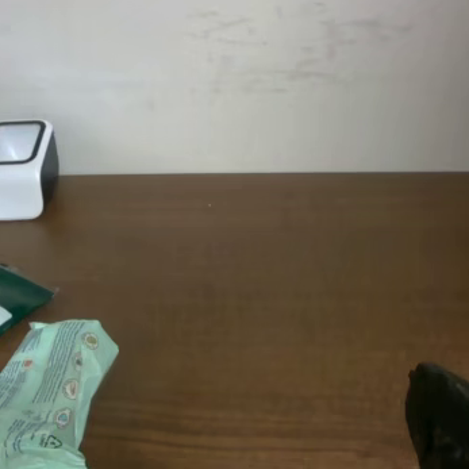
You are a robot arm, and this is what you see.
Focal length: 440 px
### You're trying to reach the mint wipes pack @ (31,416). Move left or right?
left

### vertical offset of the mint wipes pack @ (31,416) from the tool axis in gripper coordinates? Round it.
down 5 inches

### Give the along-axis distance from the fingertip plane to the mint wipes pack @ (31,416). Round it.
4 inches

